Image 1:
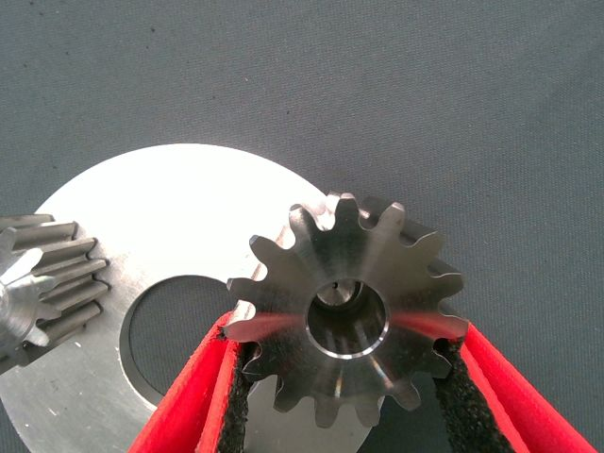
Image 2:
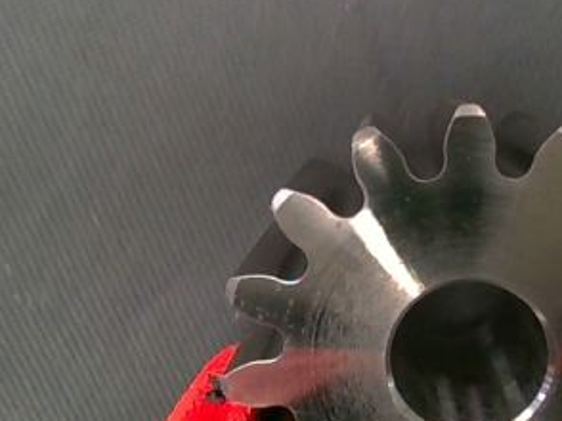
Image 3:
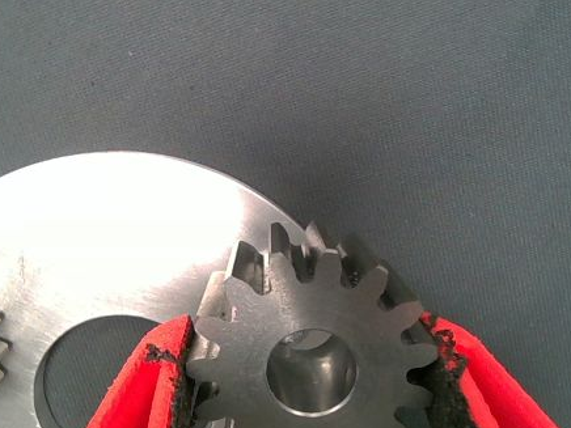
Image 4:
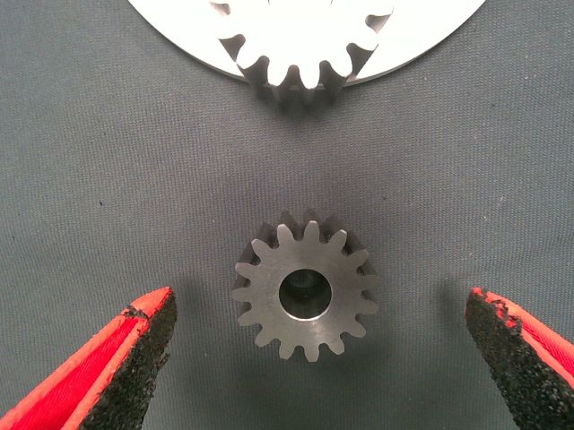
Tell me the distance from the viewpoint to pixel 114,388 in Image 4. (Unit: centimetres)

6.8

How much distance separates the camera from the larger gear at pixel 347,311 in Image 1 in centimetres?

8.4

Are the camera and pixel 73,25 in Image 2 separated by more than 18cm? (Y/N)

N.

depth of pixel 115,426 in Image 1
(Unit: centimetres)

12.6

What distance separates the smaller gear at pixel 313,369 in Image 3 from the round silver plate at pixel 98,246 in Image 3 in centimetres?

6.8

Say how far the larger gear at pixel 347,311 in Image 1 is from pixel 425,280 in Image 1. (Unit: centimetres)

2.1

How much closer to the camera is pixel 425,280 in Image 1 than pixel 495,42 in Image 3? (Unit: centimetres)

6.5

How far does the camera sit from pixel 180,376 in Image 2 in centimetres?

11.4

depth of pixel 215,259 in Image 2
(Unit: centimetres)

11.0

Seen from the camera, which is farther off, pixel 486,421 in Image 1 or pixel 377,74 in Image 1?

pixel 377,74 in Image 1

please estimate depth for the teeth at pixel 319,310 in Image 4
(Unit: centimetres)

10.0

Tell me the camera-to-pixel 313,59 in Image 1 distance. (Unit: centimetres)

12.5

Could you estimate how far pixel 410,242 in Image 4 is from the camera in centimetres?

11.9

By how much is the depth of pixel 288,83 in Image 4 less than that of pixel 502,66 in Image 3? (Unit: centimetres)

5.3

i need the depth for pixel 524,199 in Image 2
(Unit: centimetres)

6.8

